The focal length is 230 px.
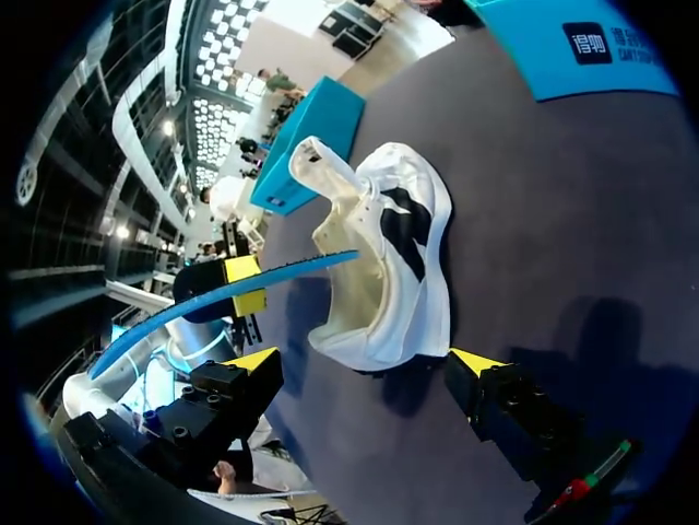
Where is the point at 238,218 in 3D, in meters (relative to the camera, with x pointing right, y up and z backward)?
(-1.406, 0.565, -2.243)

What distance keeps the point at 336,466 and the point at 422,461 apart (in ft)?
0.588

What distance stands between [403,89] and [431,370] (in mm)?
536

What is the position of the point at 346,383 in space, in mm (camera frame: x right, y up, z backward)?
(-27, -168, -308)

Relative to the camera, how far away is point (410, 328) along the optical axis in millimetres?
180

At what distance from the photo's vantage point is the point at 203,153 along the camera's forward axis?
550.9 cm

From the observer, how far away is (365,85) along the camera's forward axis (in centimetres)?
280.2

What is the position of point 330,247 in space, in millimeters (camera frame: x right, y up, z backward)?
(-34, 21, -221)

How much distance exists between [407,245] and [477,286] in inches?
3.10

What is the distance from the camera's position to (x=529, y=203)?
172mm

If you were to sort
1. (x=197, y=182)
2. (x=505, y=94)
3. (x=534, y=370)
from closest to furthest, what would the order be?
(x=534, y=370)
(x=505, y=94)
(x=197, y=182)

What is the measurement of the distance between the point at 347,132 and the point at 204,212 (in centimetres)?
787.0

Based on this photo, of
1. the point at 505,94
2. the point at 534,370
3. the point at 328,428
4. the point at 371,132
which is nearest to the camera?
the point at 534,370

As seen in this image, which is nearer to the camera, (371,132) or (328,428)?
(328,428)

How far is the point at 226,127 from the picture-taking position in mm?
5201

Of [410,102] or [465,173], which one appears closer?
[465,173]

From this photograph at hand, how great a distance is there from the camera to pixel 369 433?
0.247 m

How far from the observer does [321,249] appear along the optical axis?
8.78 inches

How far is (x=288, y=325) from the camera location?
1.677ft

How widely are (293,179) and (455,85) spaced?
15.78 inches

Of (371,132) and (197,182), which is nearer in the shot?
(371,132)

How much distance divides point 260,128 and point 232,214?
5351 millimetres

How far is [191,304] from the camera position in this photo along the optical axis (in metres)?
0.097
